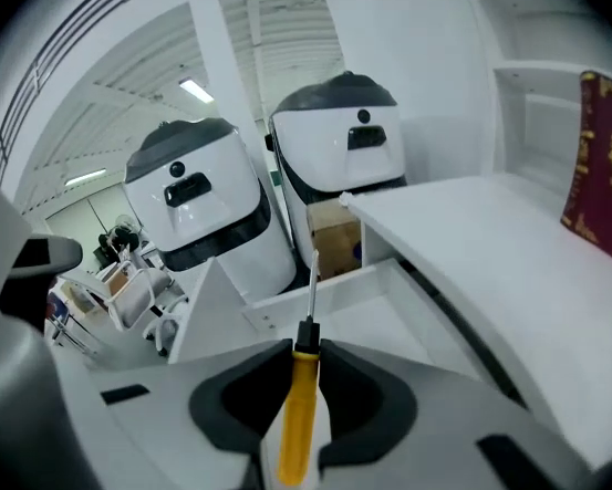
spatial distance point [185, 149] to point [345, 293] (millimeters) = 656
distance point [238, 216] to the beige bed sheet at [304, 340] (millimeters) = not in this picture
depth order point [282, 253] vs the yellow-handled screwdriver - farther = point [282, 253]
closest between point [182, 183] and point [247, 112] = point [182, 183]
